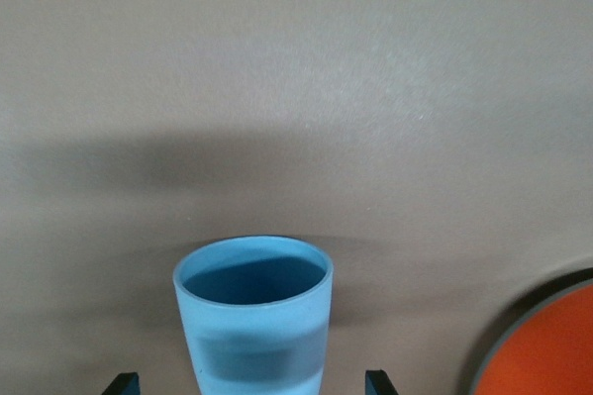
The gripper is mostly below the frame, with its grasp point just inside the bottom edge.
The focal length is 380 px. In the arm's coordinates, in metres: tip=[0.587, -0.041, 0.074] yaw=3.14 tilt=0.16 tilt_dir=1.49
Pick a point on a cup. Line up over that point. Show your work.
Cup: at (252, 292)
Going straight down, the gripper lands at: (254, 369)
Gap right in the image: about -0.004 m
Gap up in the image: about 0.012 m
Image right, in the arm's axes = (cos(yaw), sin(yaw)) = (cos(3.14), sin(3.14)) = (-1.000, 0.002)
Image up, in the arm's axes = (-sin(yaw), cos(yaw)) = (-0.002, -1.000)
Move = gap right * image right + gap up * image up = -0.004 * (-1.000, 0.002) + 0.012 * (-0.002, -1.000) = (0.004, -0.012) m
Target = tip + move = (0.587, -0.041) + (0.004, -0.012) = (0.591, -0.053) m
Length of the move = sqrt(0.004^2 + (-0.012)^2) = 0.013 m
Lined up already (within 0.02 m)? 0.013 < 0.02, so yes
